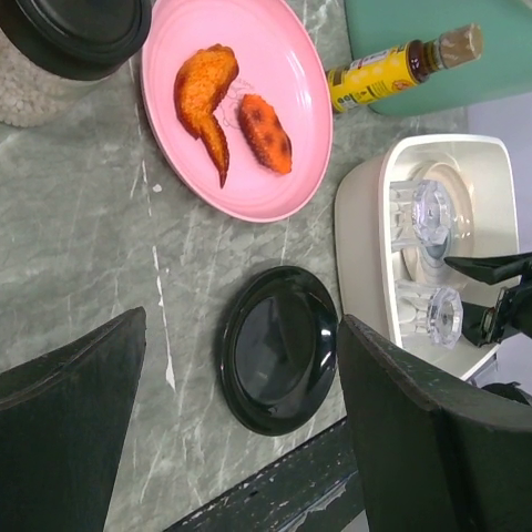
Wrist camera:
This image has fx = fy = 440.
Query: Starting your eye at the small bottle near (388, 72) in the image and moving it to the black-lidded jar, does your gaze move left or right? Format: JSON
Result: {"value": "left"}
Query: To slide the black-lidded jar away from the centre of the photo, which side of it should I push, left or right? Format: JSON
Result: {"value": "right"}
